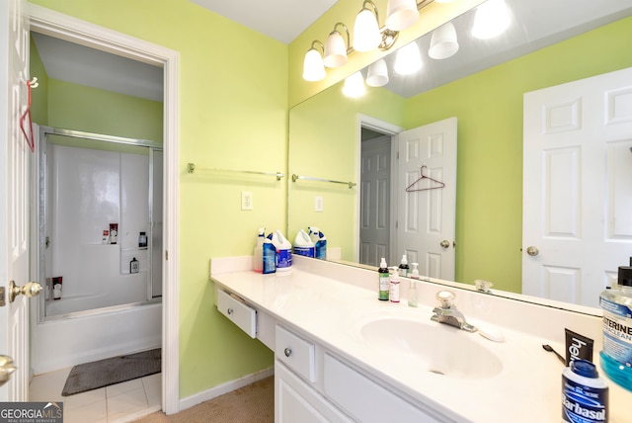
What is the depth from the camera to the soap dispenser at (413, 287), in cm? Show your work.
Edge pixels: (414, 262), (412, 307)
True span parallel to the image plane ≈ 18.1 cm
Span in the image = √((414 - 412)² + (307 - 262)²) = 45 px
Focal length ≈ 280 px
Depth = focal length × true span / span in the image = 280 × 18.1 / 45 = 112.6 cm
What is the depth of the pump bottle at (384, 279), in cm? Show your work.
Edge pixels: (383, 257), (383, 301)
True span parallel to the image plane ≈ 18.7 cm
Span in the image = 301 - 257 = 44 px
Depth = focal length × true span / span in the image = 280 × 18.7 / 44 = 119.0 cm
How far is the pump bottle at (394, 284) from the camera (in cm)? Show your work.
Edge pixels: (394, 267), (394, 302)
True span parallel to the image plane ≈ 14.9 cm
Span in the image = 302 - 267 = 35 px
Depth = focal length × true span / span in the image = 280 × 14.9 / 35 = 119.2 cm
